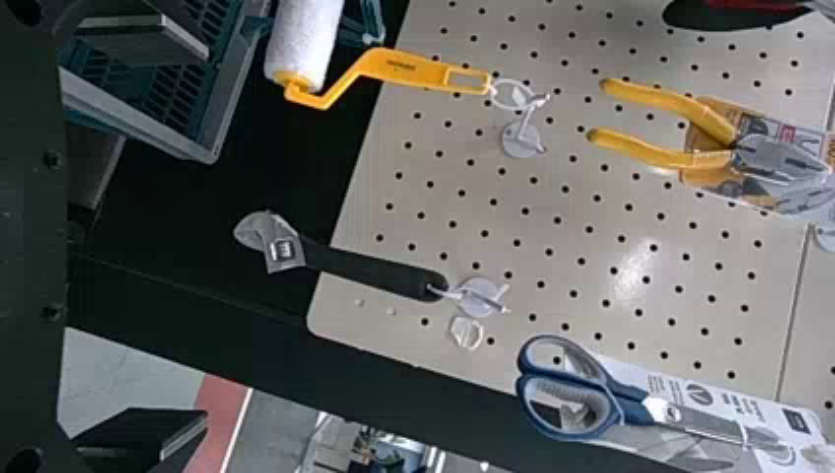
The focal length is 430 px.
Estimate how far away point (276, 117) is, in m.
0.434
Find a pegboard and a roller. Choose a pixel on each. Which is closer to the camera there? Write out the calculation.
Pegboard: at (648, 270), depth: about 36.6 cm
Roller: at (302, 40), depth: about 28.7 cm
Comparison: 28.7 < 36.6
Closer: roller
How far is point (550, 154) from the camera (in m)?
0.380
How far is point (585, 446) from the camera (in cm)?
38.6
